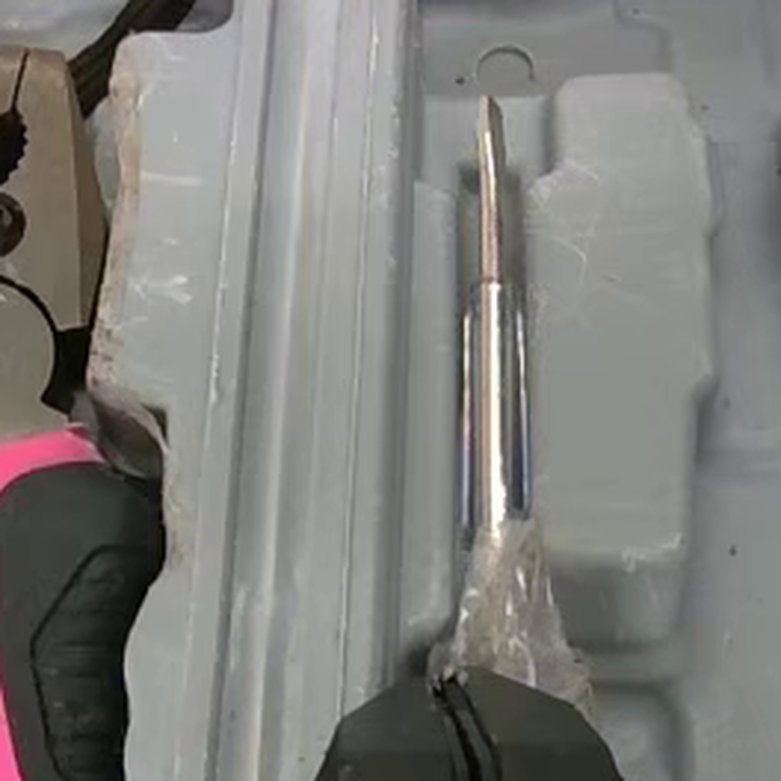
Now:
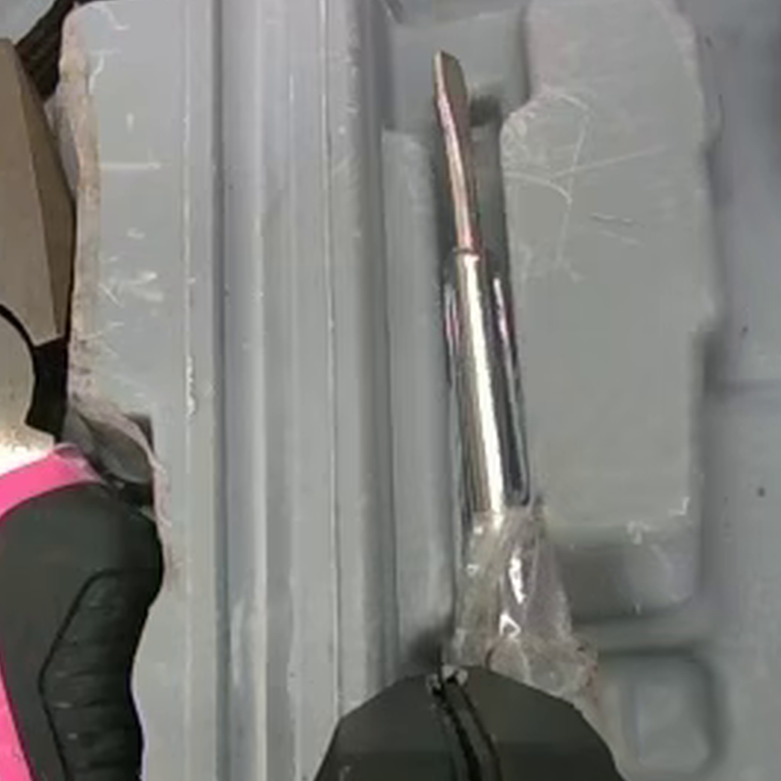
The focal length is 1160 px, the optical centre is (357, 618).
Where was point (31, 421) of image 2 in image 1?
[46, 399]
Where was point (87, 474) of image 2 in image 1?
[96, 456]
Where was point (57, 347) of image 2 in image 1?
[81, 334]
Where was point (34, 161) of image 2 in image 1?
[75, 163]
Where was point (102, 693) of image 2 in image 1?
[92, 665]
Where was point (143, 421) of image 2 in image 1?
[159, 412]
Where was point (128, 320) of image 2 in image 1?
[154, 317]
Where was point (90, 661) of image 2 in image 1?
[84, 632]
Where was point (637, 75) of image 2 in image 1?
[652, 165]
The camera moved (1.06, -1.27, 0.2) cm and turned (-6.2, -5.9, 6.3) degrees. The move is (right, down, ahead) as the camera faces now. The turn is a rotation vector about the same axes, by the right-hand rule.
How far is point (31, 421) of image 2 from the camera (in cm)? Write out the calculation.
Match in image 1: (46, 399)
Lens distortion: small
Without the rotation = (46, 399) rotated by (6.2, 5.9, -6.3) degrees = (136, 302)
Parallax in y = 302 − 421 = -119 px
Pixels from centre = 302 − 618 = -316 px
Depth = (focal length × move down − pixels from centre × move ahead) ÷ parallax = (1160 × (-1.27) − (-316) × 0.2) ÷ (-119) = (-1473.2 − (-63.2)) ÷ (-119) = -1410 ÷ (-119) = 11.8 cm
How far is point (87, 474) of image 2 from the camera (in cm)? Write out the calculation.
Match in image 1: (96, 456)
Lens distortion: small
Without the rotation = (96, 456) rotated by (6.2, 5.9, -6.3) degrees = (192, 353)
Parallax in y = 353 − 474 = -121 px
Pixels from centre = 353 − 618 = -265 px
Depth = (focal length × move down − pixels from centre × move ahead) ÷ parallax = (1160 × (-1.27) − (-265) × 0.2) ÷ (-121) = (-1473.2 − (-53)) ÷ (-121) = -1420.2 ÷ (-121) = 11.7 cm
